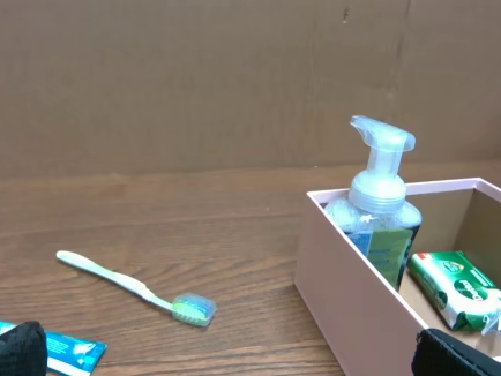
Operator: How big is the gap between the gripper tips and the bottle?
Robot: 9.1 in.
